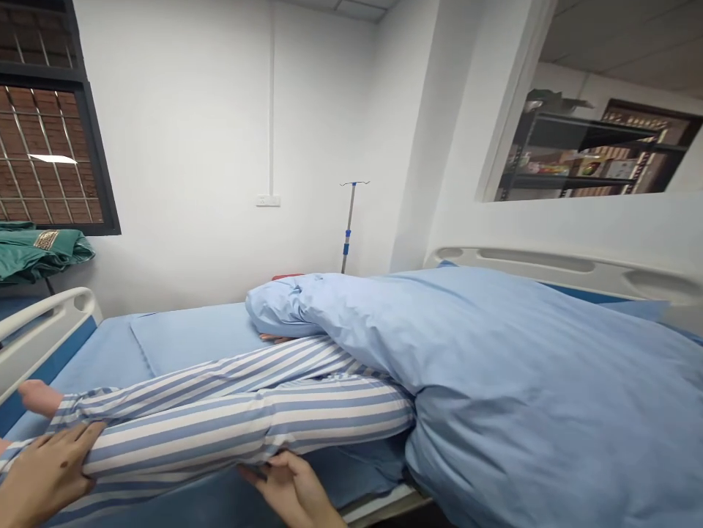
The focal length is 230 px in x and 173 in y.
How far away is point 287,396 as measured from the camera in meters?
0.38

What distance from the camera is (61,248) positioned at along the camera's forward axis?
0.68 m

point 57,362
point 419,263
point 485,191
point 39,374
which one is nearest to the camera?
point 39,374

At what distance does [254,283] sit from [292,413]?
1.41 m

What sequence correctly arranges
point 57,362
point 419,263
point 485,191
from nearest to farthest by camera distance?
point 57,362 < point 485,191 < point 419,263

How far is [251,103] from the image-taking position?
4.072 ft

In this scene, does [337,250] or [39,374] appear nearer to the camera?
[39,374]

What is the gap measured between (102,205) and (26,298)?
849 millimetres

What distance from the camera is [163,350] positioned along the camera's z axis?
0.62m

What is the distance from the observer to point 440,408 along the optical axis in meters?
0.46

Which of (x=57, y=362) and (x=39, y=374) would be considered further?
(x=57, y=362)

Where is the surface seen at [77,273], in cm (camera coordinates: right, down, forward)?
(-171.7, 9.1, 93.7)

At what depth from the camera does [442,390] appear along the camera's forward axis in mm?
465

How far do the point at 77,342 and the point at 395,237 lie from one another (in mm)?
1824

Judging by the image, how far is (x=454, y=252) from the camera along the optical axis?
1787mm

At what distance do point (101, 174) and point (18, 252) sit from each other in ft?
2.34

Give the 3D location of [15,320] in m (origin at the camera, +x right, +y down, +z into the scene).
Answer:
(-0.809, 0.194, 0.295)

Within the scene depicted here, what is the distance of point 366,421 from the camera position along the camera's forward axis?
439 mm

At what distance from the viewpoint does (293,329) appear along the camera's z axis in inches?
30.31

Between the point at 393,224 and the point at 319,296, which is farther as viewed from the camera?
the point at 393,224

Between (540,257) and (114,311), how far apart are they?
277.7cm

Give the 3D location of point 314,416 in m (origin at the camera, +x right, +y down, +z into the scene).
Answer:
(-0.058, 0.325, 0.375)

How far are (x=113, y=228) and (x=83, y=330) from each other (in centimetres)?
85.9
